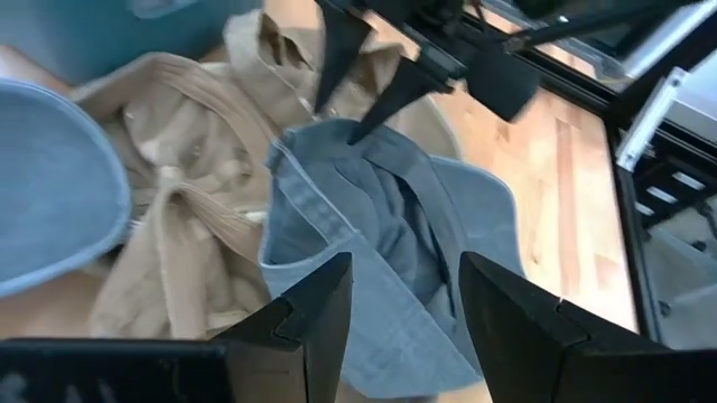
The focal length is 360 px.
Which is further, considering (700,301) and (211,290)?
(700,301)

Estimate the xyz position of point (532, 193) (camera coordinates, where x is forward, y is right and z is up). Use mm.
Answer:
(432, 204, 14)

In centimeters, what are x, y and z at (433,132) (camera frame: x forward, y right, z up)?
(37.0, 7.3, 7.4)

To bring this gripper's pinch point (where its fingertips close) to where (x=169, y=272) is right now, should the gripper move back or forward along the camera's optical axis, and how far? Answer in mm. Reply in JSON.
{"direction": "forward", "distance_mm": 76}

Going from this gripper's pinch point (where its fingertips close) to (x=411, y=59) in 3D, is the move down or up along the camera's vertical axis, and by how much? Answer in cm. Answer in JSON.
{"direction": "up", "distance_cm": 10.8}

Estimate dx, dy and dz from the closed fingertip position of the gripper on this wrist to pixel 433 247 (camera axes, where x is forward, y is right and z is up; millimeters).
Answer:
(170, 45, -14)

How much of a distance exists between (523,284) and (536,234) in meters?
0.353

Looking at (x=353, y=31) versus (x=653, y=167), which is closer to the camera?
(x=353, y=31)

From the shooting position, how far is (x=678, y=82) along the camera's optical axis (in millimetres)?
510

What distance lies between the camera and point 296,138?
0.787ft

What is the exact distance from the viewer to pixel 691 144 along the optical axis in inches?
23.59

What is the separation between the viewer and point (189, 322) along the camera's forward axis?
0.194 meters

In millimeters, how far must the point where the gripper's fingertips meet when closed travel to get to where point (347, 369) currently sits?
134

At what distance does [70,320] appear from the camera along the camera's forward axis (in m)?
0.215

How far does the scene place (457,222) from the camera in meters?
0.284

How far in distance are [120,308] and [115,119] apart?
0.519 ft

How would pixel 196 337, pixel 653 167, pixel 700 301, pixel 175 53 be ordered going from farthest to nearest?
pixel 700 301
pixel 653 167
pixel 175 53
pixel 196 337

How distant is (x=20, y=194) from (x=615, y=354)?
0.299 metres

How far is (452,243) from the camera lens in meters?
0.279

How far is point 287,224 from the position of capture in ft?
0.711

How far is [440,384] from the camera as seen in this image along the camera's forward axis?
221 mm

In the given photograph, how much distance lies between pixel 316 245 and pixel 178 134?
163 mm

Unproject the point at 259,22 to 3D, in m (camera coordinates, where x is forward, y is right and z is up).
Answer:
(0.311, -0.088, 0.157)

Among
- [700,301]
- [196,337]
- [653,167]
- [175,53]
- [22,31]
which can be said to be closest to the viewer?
[196,337]

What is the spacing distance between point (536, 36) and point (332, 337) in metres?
0.623

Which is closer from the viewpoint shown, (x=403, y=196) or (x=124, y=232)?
(x=124, y=232)

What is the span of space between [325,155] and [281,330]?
208 mm
